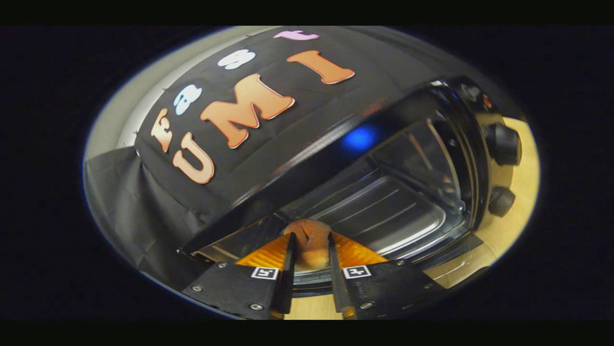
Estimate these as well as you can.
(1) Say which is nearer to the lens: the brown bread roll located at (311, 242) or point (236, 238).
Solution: brown bread roll located at (311, 242)
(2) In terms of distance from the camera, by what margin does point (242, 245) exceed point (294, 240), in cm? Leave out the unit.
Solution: 7.9
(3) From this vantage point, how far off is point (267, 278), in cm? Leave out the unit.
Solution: 6.3
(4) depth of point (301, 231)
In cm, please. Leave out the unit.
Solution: 14.2
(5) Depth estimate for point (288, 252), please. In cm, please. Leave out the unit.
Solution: 10.7
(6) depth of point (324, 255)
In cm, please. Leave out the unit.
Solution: 11.5
